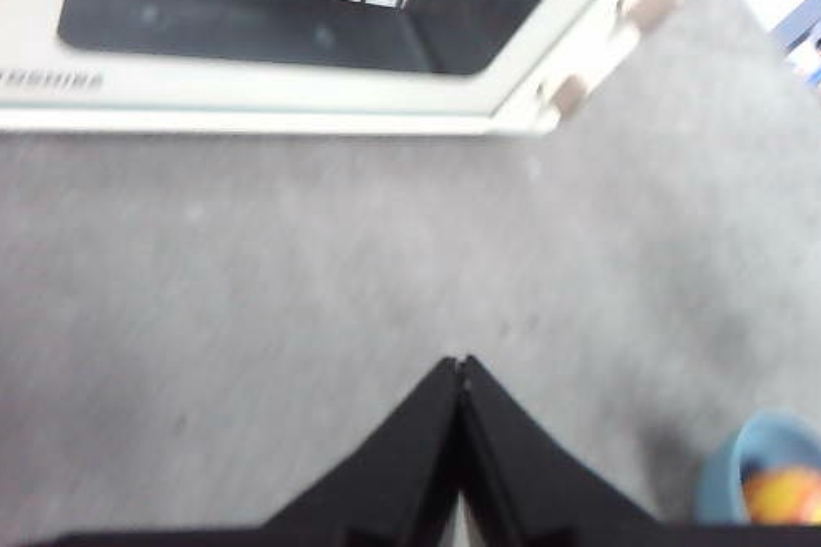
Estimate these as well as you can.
**Question:** In a straight line, how far is the bowl near (x=737, y=469) from the fingertips, in cm? Reply in plain English.
**Answer:** Straight-line range from the fingertips to the bowl near (x=737, y=469): 33.5 centimetres.

